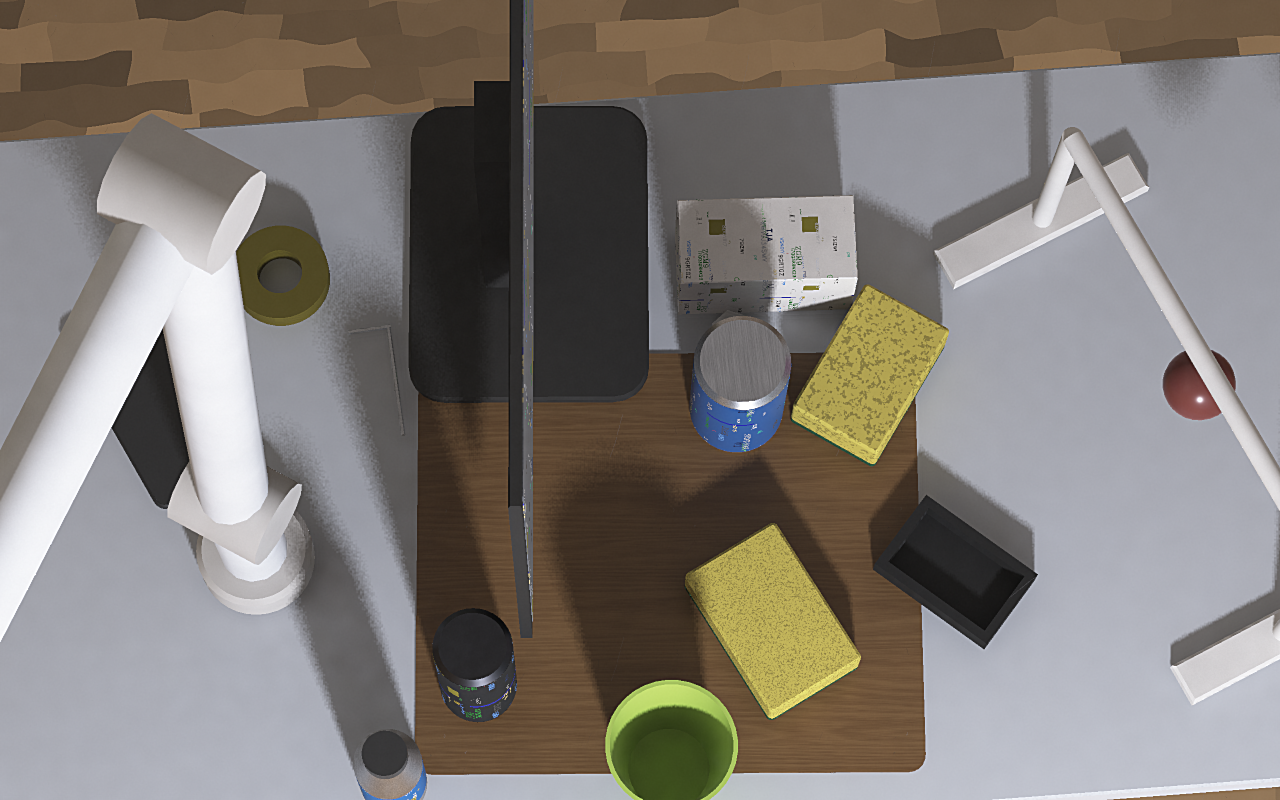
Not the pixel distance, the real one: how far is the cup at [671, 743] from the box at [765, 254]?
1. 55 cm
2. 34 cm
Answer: 2
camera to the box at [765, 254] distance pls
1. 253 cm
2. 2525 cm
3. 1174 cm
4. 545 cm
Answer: 1
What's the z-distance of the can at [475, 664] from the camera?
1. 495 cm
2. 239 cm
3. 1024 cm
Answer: 2
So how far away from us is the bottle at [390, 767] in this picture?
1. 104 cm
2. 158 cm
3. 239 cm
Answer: 3
